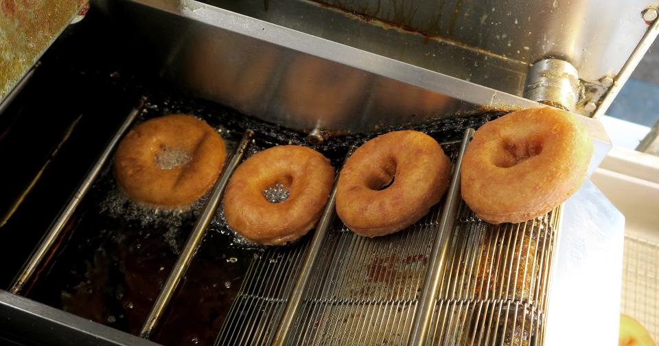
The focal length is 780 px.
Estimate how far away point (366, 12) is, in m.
0.67
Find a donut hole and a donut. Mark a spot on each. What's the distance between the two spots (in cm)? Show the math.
Donut hole: pixel (517, 152), depth ≈ 51.1 cm
Donut: pixel (525, 165), depth ≈ 48.2 cm
Offset in the image plane ≈ 0.9 cm
Depth offset = 51.1 − 48.2 = 2.9 cm
Distance = √(offset in the image plane² + depth offset²) = √(0.9² + 2.9²) = 3.0 cm
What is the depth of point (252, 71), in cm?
60.8
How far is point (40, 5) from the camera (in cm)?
46.5
